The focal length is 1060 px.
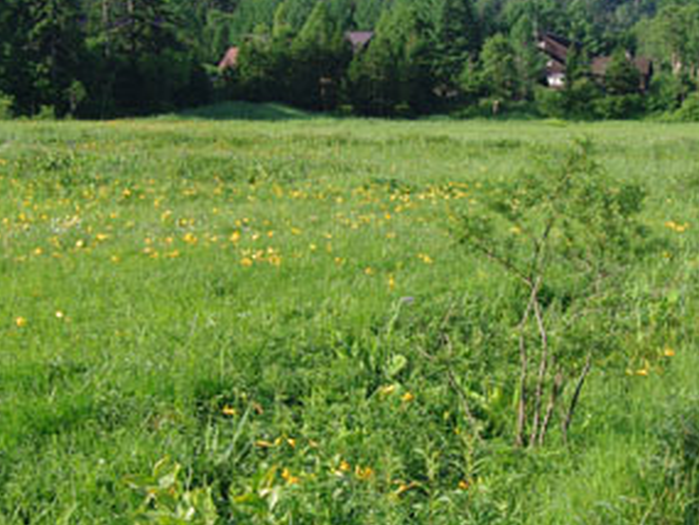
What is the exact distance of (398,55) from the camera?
7172 cm

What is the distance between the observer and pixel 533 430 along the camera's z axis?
7508mm

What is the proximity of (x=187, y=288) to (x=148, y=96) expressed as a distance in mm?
57375

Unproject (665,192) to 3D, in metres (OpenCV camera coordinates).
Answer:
(6.50, -1.43, 21.26)

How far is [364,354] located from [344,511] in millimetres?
3155

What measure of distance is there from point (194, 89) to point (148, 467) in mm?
65060

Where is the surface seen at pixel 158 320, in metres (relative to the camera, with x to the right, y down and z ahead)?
(-1.59, 0.49, 9.08)

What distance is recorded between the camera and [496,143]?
3653cm

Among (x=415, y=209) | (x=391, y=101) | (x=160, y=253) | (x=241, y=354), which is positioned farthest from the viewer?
(x=391, y=101)

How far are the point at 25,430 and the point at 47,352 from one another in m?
1.50

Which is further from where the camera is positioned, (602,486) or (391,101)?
(391,101)

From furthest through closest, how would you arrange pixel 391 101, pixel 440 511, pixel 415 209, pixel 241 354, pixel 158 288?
pixel 391 101
pixel 415 209
pixel 158 288
pixel 241 354
pixel 440 511

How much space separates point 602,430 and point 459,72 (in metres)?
72.5

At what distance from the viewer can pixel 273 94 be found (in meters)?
71.5

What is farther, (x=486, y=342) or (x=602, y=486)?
(x=486, y=342)

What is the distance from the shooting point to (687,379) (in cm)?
930

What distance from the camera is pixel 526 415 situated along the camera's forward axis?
7.96 m

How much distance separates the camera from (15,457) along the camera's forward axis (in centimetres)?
628

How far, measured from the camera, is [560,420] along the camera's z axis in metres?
7.91

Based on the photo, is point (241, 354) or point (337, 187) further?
point (337, 187)

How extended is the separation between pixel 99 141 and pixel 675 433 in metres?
23.6

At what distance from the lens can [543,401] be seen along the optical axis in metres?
8.11

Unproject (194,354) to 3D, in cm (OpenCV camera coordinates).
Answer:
(-115, 70, 813)
